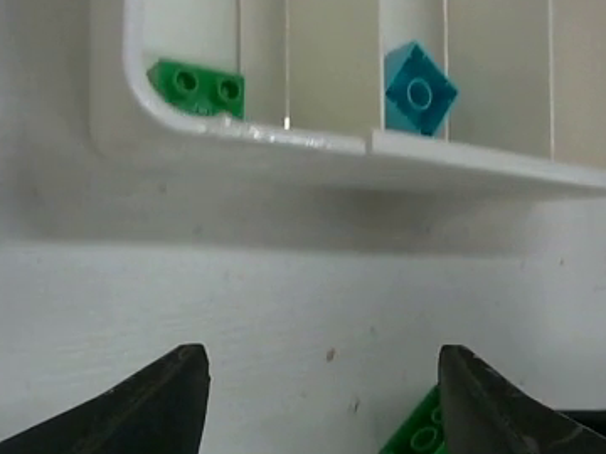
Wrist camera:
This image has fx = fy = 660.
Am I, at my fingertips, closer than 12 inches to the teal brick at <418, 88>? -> yes
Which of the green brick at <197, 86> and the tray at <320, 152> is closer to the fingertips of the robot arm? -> tray
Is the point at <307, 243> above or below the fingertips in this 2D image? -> above
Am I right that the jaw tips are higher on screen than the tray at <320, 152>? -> no
